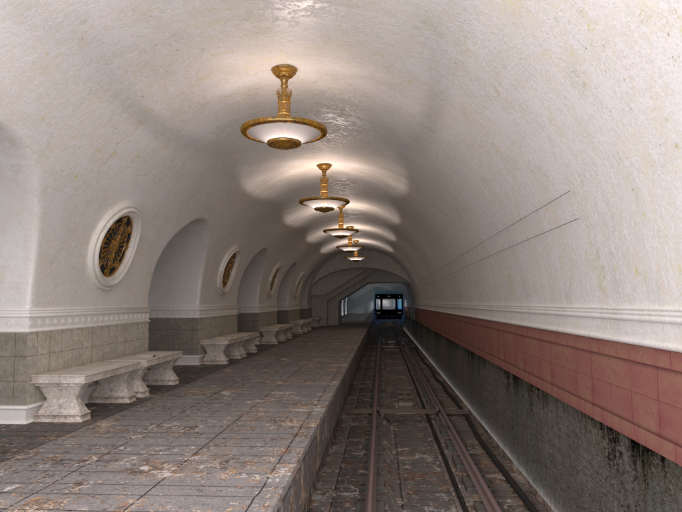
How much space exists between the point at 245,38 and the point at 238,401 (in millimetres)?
4431

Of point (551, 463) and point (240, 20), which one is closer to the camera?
point (240, 20)

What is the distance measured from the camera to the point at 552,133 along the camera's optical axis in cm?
471

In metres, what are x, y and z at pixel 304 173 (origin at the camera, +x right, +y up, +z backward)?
(-0.75, 1.72, -12.28)

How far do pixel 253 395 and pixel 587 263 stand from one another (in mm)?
4943

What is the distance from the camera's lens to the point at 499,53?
4585 mm

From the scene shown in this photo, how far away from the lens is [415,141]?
8373mm

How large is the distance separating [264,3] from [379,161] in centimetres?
551

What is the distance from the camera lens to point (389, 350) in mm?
29437

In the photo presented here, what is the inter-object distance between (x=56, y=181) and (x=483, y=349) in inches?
283

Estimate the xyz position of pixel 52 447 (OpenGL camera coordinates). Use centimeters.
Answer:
(-257, -171, -527)

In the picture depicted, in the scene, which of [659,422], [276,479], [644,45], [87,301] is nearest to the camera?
[644,45]

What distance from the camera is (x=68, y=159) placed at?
20.7 feet

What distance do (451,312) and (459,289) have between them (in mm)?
1835

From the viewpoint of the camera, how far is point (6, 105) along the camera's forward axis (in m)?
5.08

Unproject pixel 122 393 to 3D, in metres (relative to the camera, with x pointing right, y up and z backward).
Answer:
(-2.83, -1.78, -7.63)

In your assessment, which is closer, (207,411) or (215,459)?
(215,459)

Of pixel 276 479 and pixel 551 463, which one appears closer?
pixel 276 479

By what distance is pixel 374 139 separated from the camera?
9.37 metres

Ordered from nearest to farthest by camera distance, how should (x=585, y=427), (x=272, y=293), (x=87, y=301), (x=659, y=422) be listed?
(x=659, y=422)
(x=585, y=427)
(x=87, y=301)
(x=272, y=293)

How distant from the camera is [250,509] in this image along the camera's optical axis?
3.67 metres

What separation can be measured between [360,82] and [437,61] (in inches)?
66.6

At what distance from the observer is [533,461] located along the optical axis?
290 inches
